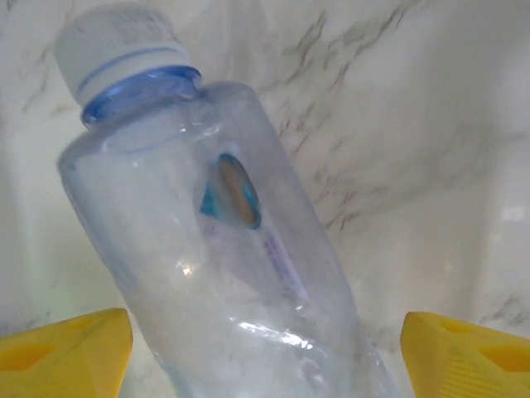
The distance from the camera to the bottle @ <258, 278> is 4.9 inches.
